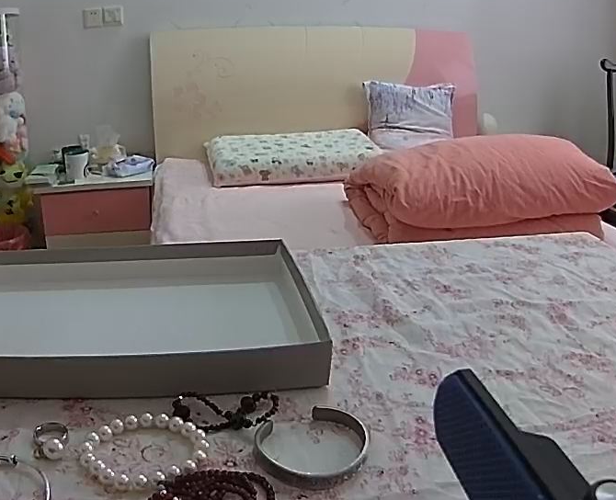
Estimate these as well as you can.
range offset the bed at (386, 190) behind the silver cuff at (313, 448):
1.1m
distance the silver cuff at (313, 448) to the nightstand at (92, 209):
2.0m
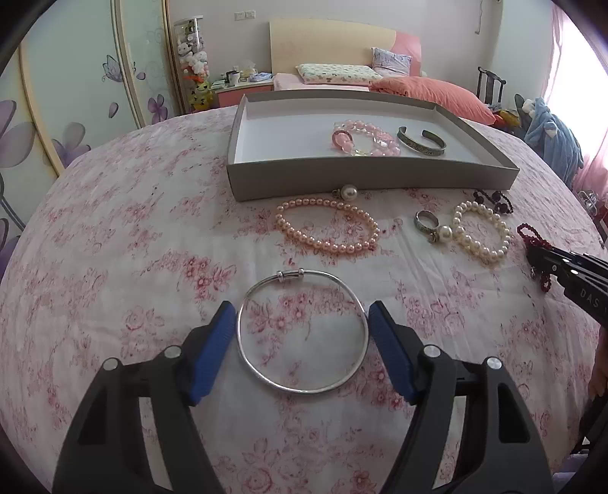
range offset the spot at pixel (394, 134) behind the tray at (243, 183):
0.1m
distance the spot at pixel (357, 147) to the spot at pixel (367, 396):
0.2m
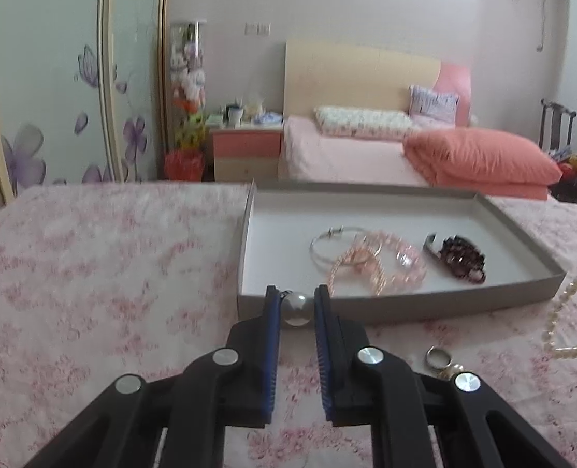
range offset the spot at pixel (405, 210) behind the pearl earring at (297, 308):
0.3m
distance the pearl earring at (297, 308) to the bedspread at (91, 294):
0.2m
